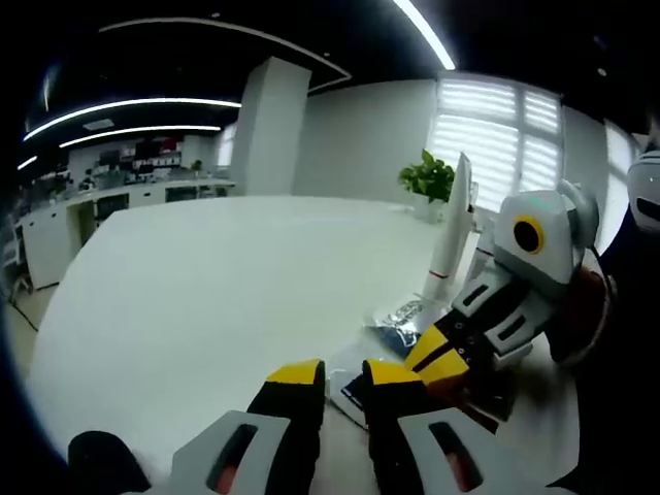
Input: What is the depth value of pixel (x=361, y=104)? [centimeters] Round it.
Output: About 270 centimeters.
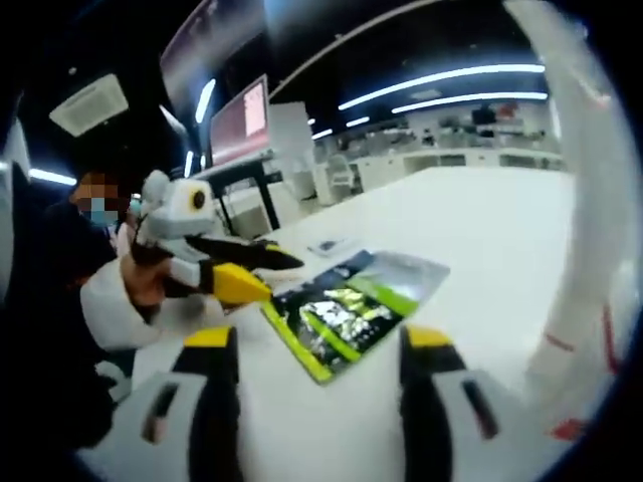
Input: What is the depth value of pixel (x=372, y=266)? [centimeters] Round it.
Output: About 24 centimeters.
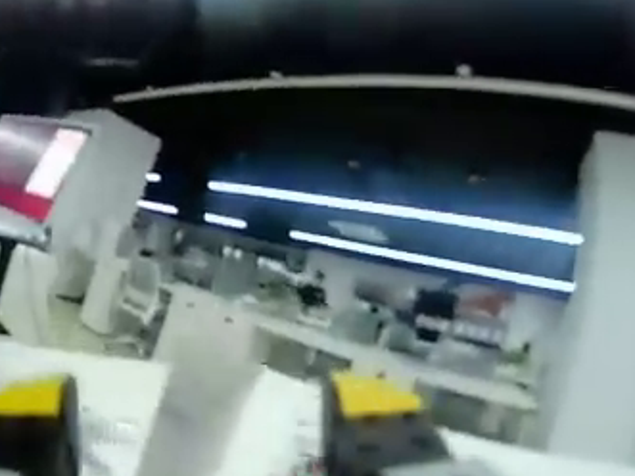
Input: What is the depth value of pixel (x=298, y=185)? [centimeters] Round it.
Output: About 520 centimeters.
